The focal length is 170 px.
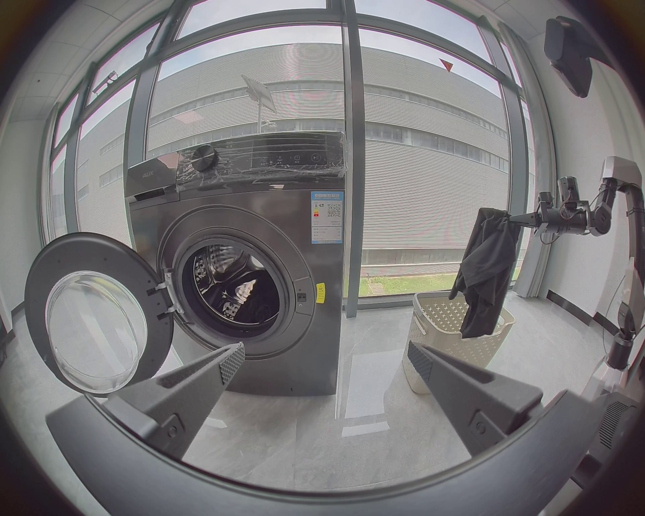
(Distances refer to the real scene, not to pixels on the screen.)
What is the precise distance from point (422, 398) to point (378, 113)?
1.415 meters

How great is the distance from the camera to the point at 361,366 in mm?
708

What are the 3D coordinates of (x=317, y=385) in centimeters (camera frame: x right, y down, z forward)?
(-1.4, 45.6, 53.5)

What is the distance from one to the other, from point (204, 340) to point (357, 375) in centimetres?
62.1

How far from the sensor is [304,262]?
1.289 ft

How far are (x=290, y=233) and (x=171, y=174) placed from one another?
0.320 m

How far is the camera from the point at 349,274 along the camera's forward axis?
981 millimetres

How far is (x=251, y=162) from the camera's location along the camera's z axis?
309mm

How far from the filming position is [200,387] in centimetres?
5.4

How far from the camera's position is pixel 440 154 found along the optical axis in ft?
2.909

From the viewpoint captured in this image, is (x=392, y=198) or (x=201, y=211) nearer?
(x=201, y=211)

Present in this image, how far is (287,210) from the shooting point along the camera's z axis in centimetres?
34.9

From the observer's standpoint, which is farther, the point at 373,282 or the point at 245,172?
the point at 373,282

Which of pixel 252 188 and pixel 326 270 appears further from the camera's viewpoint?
pixel 326 270

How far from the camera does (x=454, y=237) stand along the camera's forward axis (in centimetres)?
107.0

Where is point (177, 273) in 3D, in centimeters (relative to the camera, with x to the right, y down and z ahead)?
(-39.0, 4.2, 39.0)

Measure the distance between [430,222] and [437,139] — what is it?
55.4 centimetres

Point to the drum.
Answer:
(231, 285)
